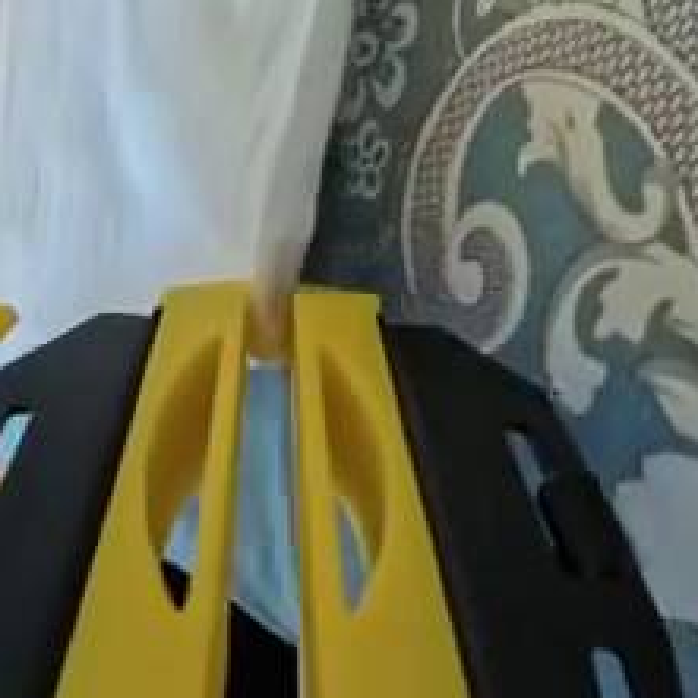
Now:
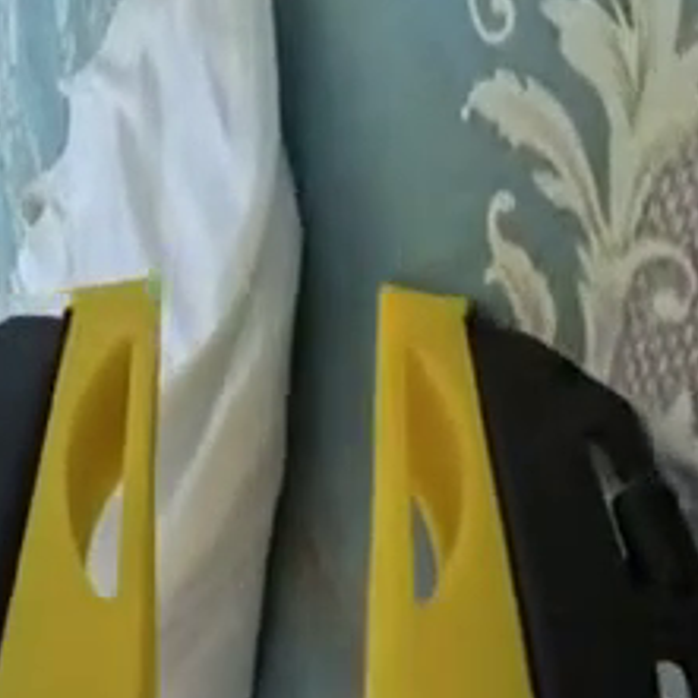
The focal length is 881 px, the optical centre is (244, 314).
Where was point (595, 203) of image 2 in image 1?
out of view
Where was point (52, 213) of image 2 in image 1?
out of view
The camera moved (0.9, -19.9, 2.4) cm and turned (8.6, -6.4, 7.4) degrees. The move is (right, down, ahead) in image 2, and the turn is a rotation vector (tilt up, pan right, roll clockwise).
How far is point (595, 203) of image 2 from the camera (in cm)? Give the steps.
Match in image 1: out of view, so can't triangulate
Depth by eye ≈ 15.4 cm
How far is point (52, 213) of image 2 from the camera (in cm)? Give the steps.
Match in image 1: out of view, so can't triangulate
Depth by eye ≈ 60.1 cm
